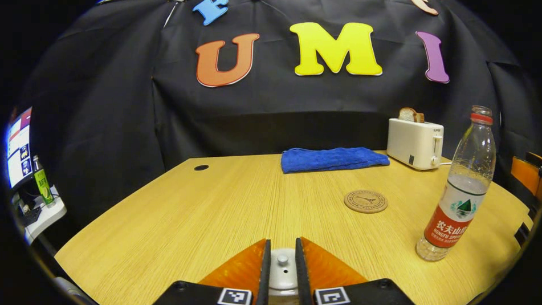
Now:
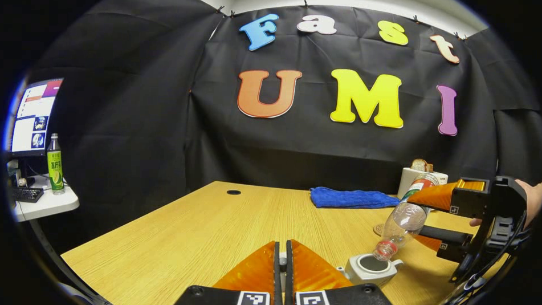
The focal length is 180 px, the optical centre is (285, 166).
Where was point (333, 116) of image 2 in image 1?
[298, 70]
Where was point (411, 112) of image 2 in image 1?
[390, 58]
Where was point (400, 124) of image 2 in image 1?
[378, 71]
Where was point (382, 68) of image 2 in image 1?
[348, 17]
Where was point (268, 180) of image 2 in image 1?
[241, 149]
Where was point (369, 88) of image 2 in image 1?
[335, 37]
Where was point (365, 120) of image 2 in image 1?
[335, 70]
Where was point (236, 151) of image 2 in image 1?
[204, 125]
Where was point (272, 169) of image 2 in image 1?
[242, 136]
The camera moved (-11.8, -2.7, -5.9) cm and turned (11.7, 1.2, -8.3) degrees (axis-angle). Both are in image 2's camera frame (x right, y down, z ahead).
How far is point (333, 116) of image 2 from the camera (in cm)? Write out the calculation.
Match in image 1: (298, 70)
Lens distortion: too large to triangulate
Depth: about 71.9 cm
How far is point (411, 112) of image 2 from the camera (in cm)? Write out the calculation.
Match in image 1: (390, 58)
Lens distortion: too large to triangulate
Depth: about 64.4 cm
